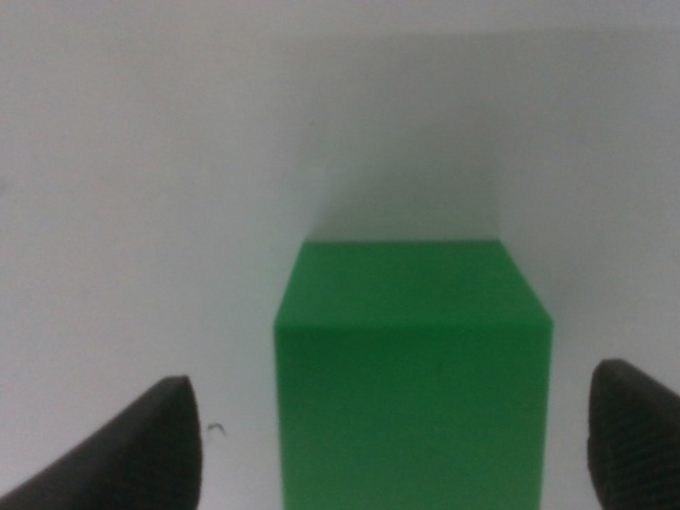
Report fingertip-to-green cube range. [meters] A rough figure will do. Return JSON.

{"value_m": 0.01}

